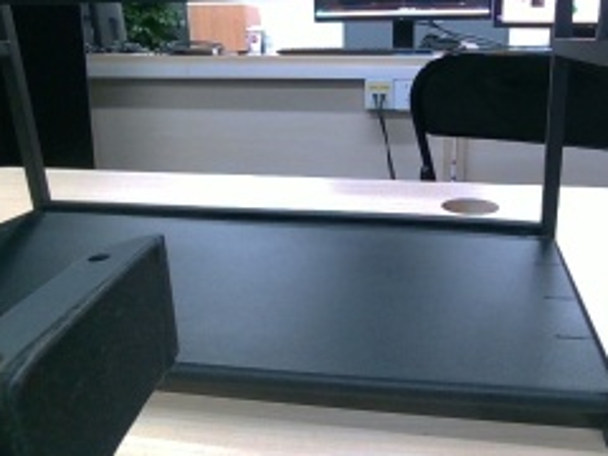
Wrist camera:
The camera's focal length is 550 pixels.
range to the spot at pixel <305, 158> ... 168 cm
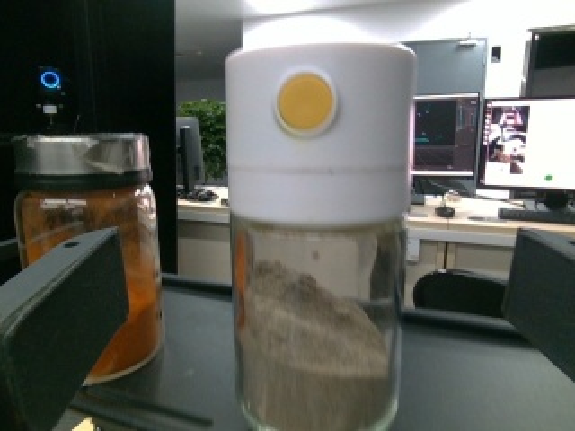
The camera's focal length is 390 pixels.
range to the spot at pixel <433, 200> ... 173 cm
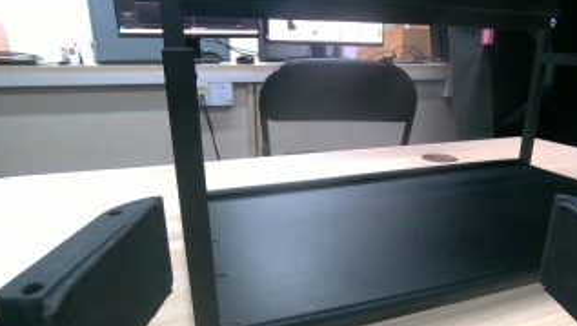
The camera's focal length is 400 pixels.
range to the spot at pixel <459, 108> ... 158 cm
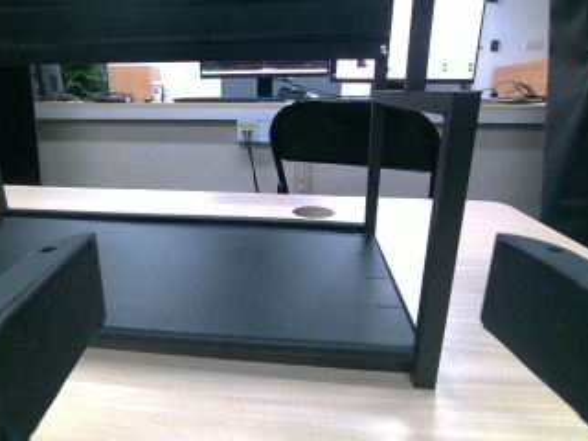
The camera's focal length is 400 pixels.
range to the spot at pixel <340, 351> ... 22 cm
